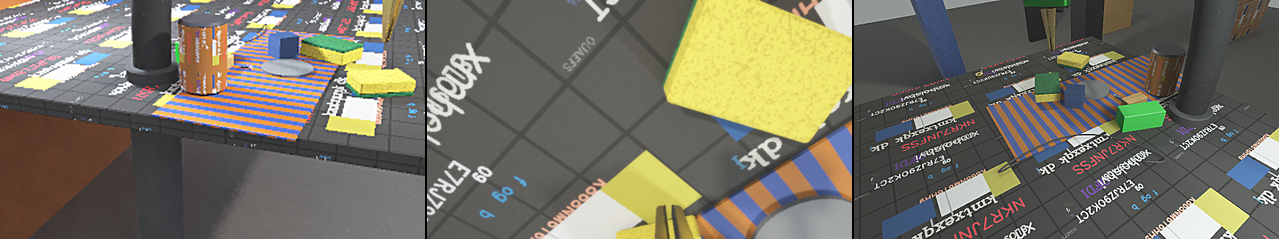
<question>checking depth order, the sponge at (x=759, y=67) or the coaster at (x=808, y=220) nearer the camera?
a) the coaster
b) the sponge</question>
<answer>b</answer>
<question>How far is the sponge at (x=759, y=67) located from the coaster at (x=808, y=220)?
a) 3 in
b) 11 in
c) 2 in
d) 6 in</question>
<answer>d</answer>
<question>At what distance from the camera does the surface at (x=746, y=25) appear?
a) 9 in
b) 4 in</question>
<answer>b</answer>
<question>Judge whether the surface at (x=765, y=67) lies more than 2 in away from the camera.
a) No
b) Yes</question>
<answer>b</answer>
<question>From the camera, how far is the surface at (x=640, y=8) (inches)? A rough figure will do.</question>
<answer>5 in</answer>
